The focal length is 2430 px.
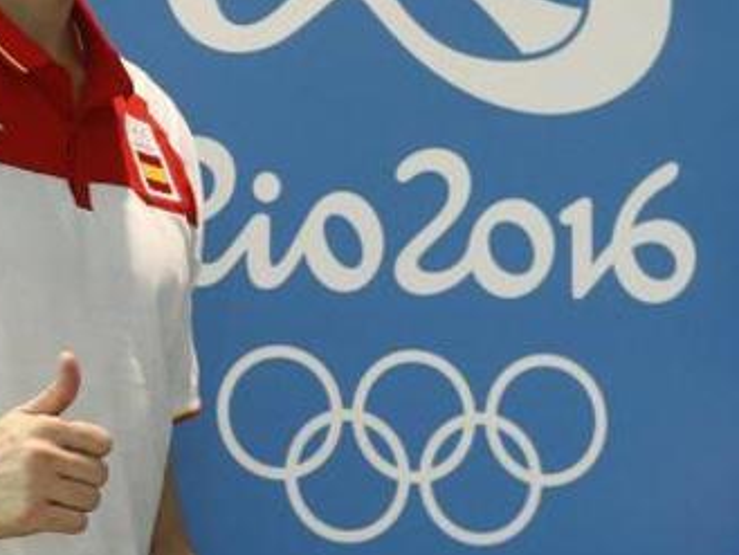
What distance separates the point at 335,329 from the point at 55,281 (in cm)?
90

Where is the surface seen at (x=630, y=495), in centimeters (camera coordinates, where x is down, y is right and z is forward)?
(31, 37, 349)

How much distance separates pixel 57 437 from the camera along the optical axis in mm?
2305

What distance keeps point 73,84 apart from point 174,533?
59 centimetres

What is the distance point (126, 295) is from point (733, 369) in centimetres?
109

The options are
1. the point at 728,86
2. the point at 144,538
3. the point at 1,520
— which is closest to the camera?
the point at 1,520

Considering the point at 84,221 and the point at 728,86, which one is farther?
the point at 728,86

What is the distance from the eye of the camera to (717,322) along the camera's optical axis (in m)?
3.48

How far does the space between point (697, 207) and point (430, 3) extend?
48 centimetres

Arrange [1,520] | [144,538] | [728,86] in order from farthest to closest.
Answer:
[728,86], [144,538], [1,520]

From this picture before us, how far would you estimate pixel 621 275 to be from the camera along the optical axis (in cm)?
349

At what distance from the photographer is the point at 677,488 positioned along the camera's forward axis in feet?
11.4

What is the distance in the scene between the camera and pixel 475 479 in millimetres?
3498

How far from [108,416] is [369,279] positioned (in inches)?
34.4

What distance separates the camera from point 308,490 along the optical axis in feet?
11.5

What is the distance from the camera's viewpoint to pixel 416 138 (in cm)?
349

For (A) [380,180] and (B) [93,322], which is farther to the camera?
(A) [380,180]

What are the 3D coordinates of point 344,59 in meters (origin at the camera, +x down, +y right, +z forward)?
(-0.31, -0.04, 3.50)

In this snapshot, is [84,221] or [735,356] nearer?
[84,221]

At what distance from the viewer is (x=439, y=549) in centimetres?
350

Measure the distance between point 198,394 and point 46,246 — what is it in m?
0.80

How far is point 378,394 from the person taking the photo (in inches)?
138

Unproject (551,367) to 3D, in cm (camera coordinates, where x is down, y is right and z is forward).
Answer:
(13, 26, 349)
